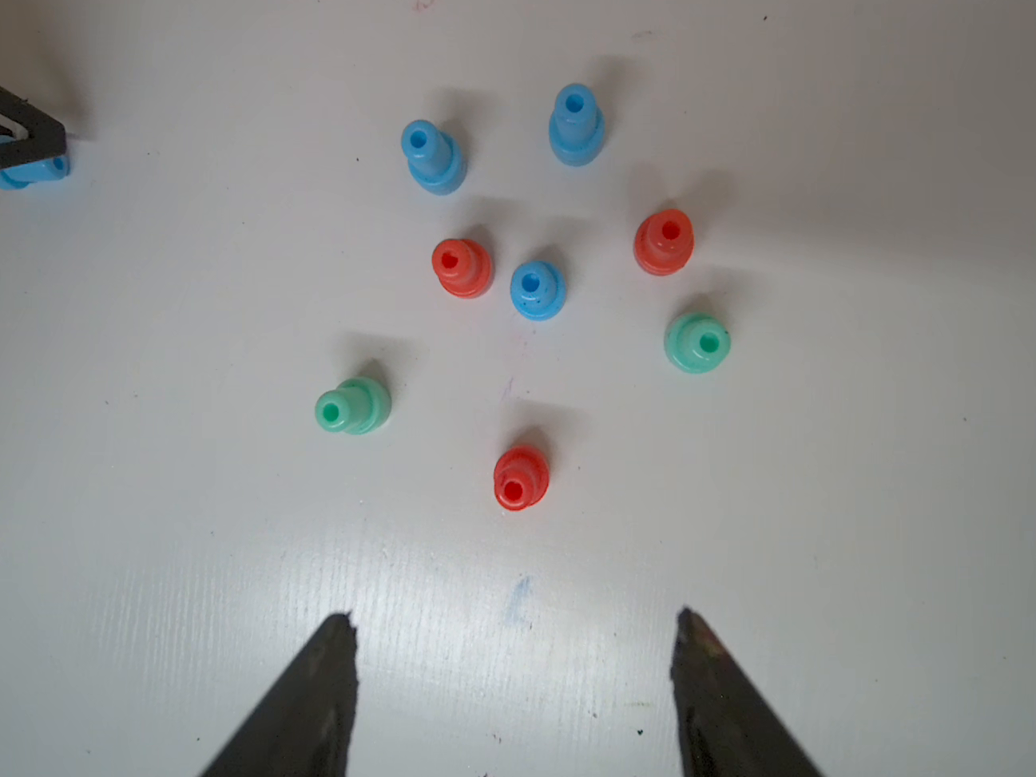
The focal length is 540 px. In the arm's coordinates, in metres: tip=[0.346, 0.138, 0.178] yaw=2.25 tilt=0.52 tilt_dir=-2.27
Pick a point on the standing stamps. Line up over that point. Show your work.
Standing stamps: at (532, 287)
Where the gripper would land: (550, 481)
Offset right in the picture: about -0.007 m
Offset up in the picture: about 0.082 m
Picture right, in the arm's axes = (cos(yaw), sin(yaw)) = (cos(2.25), sin(2.25)) = (-0.628, 0.778)
Picture up, in the arm's axes = (-sin(yaw), cos(yaw)) = (-0.778, -0.628)
Move = offset right * picture right + offset up * picture up = -0.007 * (-0.628, 0.778) + 0.082 * (-0.778, -0.628) = (-0.059, -0.057) m
Goal = tip + move = (0.346, 0.138) + (-0.059, -0.057) = (0.287, 0.081) m
Length of the move = sqrt((-0.059)^2 + (-0.057)^2) = 0.082 m
Lined up already (within 0.02 m)? 0.082 >= 0.02, so no
